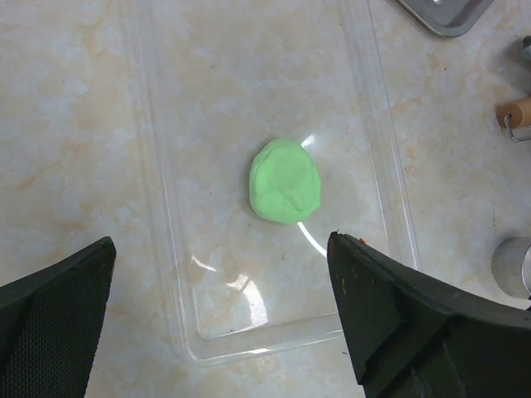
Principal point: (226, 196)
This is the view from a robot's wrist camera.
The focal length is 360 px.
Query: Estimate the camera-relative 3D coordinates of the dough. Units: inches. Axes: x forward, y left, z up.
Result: (13.3, -2.2, 0.5)
